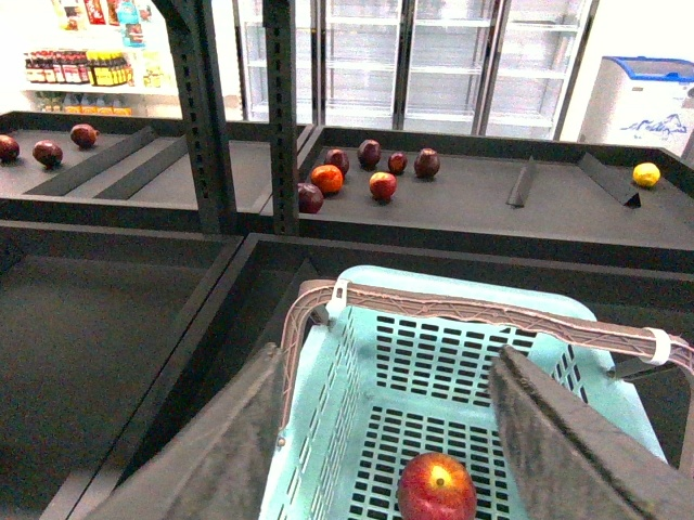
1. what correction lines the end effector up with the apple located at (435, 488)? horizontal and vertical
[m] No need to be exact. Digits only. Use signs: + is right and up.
[0.08, -0.33]
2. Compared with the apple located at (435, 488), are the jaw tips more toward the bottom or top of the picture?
top
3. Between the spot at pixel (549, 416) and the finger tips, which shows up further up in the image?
the finger tips
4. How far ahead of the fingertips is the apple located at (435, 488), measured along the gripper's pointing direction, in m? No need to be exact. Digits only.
0.18
